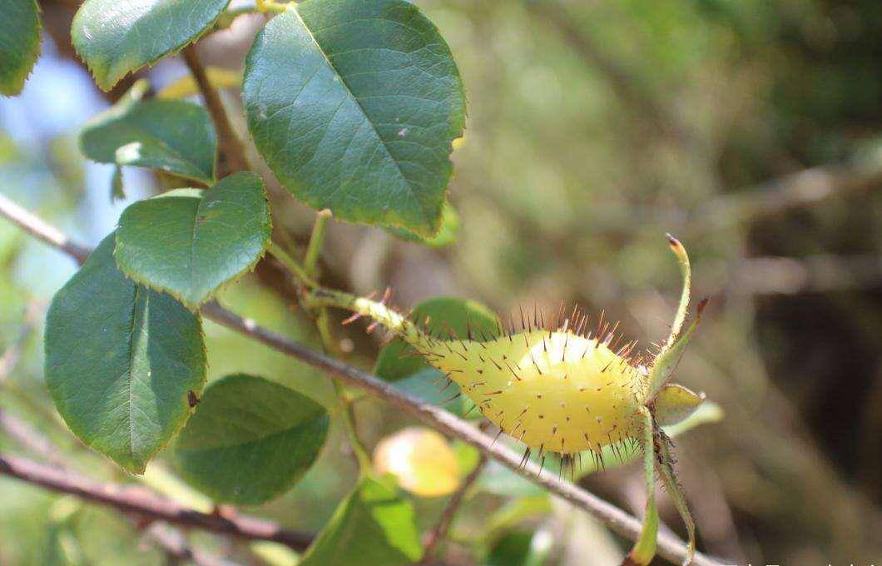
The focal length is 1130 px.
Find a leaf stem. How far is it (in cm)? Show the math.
Location: (329, 344)
Edges: (319, 211), (362, 476)
Apparent size = sqrt((362 - 319)^2 + (476 - 211)^2) = 268 px
Physical size ≈ 3.4 cm
Distance = focal length * physical size / apparent size = 1130 * 3.4 / 268 = 14.3 cm
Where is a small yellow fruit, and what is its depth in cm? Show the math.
Location: (419, 462)
Edges: (379, 444), (460, 481)
Apparent size = sqrt((460 - 379)^2 + (481 - 444)^2) = 89 px
Physical size ≈ 1.4 cm
Distance = focal length * physical size / apparent size = 1130 * 1.4 / 89 = 17.8 cm
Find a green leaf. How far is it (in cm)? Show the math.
Location: (121, 360)
Edges: (93, 251), (143, 470)
Apparent size = sqrt((143 - 93)^2 + (470 - 251)^2) = 225 px
Physical size ≈ 2.3 cm
Distance = focal length * physical size / apparent size = 1130 * 2.3 / 225 = 11.6 cm
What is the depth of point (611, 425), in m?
0.120
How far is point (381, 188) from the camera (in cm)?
11.2
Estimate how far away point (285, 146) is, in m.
0.112
